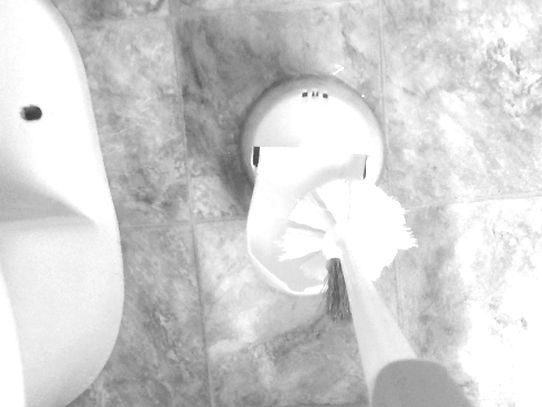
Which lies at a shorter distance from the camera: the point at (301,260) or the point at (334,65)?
the point at (301,260)
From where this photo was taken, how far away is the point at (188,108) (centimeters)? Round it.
Maybe 67 centimeters.
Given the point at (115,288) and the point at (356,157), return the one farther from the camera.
the point at (115,288)
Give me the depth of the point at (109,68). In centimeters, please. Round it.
Roughly 67 centimeters.
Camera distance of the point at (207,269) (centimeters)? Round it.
Somewhere near 68 centimeters.
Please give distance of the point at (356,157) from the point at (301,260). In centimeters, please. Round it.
They're about 11 centimeters apart.
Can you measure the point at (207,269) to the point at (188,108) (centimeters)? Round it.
Roughly 16 centimeters in a straight line.
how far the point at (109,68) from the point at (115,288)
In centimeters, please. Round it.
Looks like 22 centimeters.
